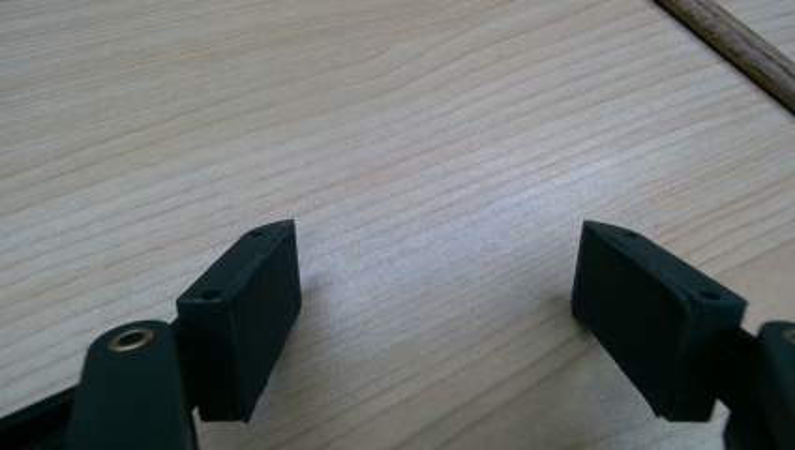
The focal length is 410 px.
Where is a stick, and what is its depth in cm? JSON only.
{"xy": [737, 42], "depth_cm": 14.8}
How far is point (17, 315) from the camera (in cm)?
10.3
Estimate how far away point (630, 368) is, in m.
0.07
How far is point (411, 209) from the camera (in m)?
0.12
